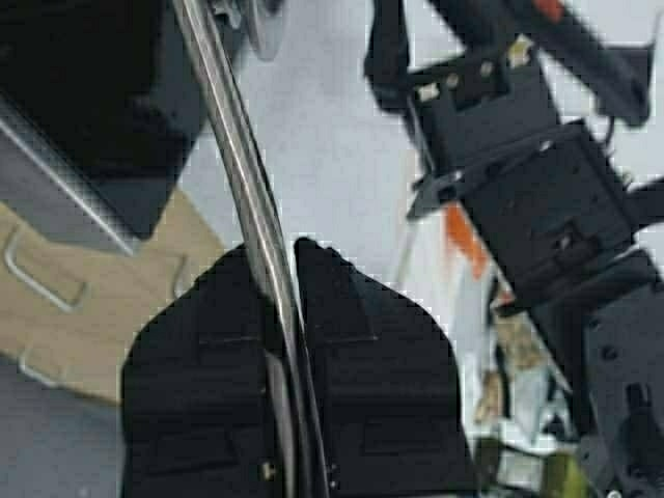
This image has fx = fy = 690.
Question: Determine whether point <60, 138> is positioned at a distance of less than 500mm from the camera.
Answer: yes

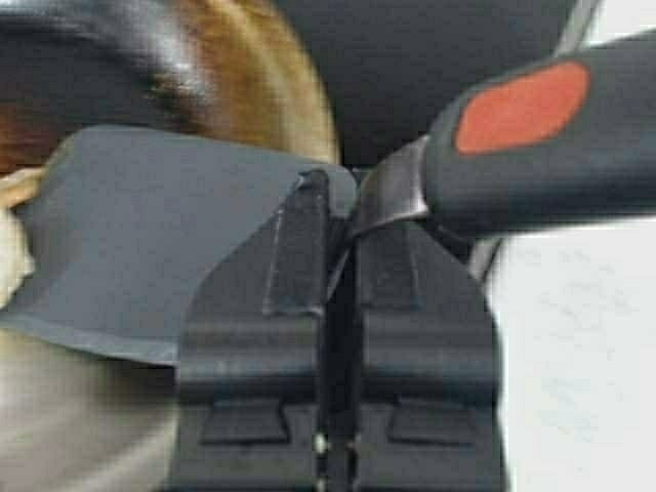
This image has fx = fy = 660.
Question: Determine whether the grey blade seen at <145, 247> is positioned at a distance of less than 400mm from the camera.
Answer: yes

